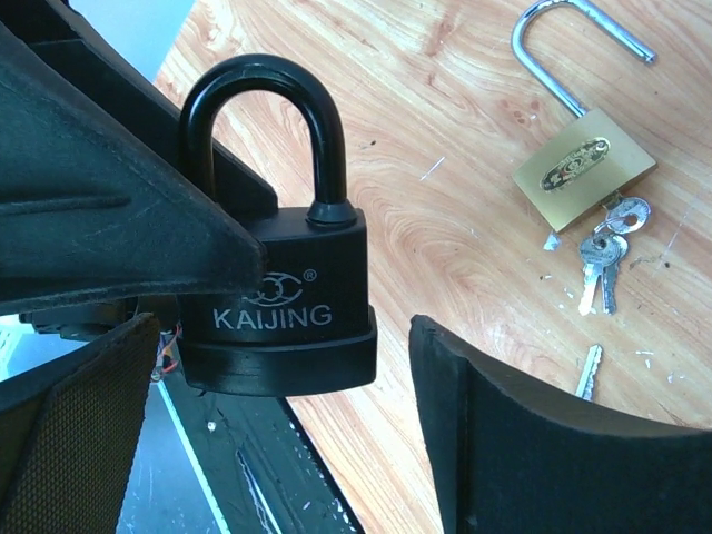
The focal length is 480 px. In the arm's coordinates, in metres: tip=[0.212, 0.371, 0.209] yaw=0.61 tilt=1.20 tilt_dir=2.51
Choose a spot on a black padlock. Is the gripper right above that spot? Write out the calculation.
Black padlock: pixel (279, 342)
Where the gripper would land: (284, 327)
Offset right in the image ≈ 0.013 m
Offset up in the image ≈ -0.006 m
Image right, in the arm's axes = (cos(yaw), sin(yaw)) = (cos(0.61), sin(0.61)) = (0.820, 0.573)
Image up, in the arm's axes = (-sin(yaw), cos(yaw)) = (-0.573, 0.820)
Move = offset right × image right + offset up × image up = 0.013 × (0.820, 0.573) + (-0.006) × (-0.573, 0.820) = (0.014, 0.003) m
Goal = tip + move = (0.212, 0.371) + (0.014, 0.003) = (0.226, 0.374) m
Distance to move = √(0.014² + 0.003²) = 0.014 m
Lined up (within 0.02 m)? 0.014 < 0.02, so yes
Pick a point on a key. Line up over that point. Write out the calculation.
Key: pixel (601, 250)
Where the gripper would land: (284, 327)
Offset right in the image ≈ 0.064 m
Offset up in the image ≈ 0.049 m
Image right, in the arm's axes = (cos(yaw), sin(yaw)) = (cos(0.61), sin(0.61)) = (0.820, 0.573)
Image up, in the arm's axes = (-sin(yaw), cos(yaw)) = (-0.573, 0.820)
Move = offset right × image right + offset up × image up = 0.064 × (0.820, 0.573) + 0.049 × (-0.573, 0.820) = (0.024, 0.077) m
Goal = tip + move = (0.212, 0.371) + (0.024, 0.077) = (0.236, 0.448) m
Distance to move = √(0.024² + 0.077²) = 0.081 m
Lined up before moving (within 0.02 m)? 0.081 ≥ 0.02, so no
